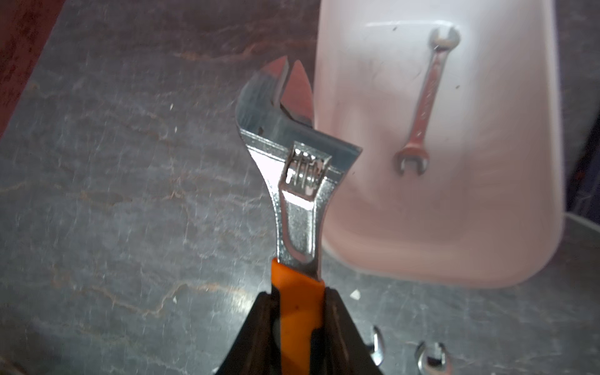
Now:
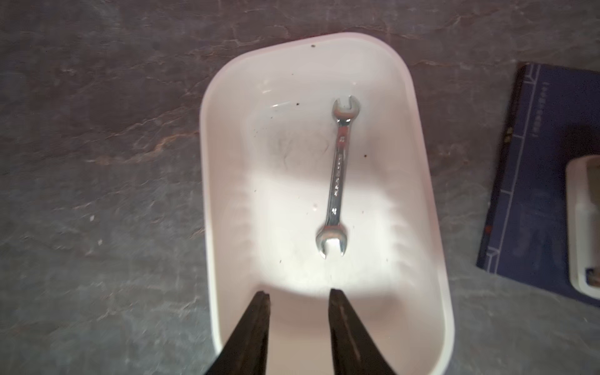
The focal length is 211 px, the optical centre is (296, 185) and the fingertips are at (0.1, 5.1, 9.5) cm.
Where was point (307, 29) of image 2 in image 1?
out of view
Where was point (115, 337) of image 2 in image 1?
[176, 217]
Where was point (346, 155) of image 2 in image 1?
[438, 83]
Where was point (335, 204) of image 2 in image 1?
[420, 127]
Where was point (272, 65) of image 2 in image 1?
out of view
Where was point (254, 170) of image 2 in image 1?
[340, 83]
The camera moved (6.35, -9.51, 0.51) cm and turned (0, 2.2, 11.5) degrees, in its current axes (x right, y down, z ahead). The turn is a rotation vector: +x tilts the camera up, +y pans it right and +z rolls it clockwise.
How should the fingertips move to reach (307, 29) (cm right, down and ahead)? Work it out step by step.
In image 1: out of view, so can't triangulate
Estimated depth ≈ 24.0 cm
Right of the camera ≈ 1.4 cm
Down from the camera ≈ -16.6 cm
Offset = (right, down, depth) − fingertips = (1.4, -16.6, 24.0) − (0.1, 5.1, 9.5) = (1.3, -21.7, 14.5) cm
Between the fingers? no
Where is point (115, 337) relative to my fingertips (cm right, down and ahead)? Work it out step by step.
In image 1: (176, 217)
Lens distortion: small, but non-square pixels can throw off triangulation
Estimated depth ≈ 23.4 cm
Right of the camera ≈ -20.2 cm
Down from the camera ≈ 15.8 cm
Offset = (right, down, depth) − fingertips = (-20.2, 15.8, 23.4) − (0.1, 5.1, 9.5) = (-20.3, 10.7, 13.9) cm
Between the fingers? no
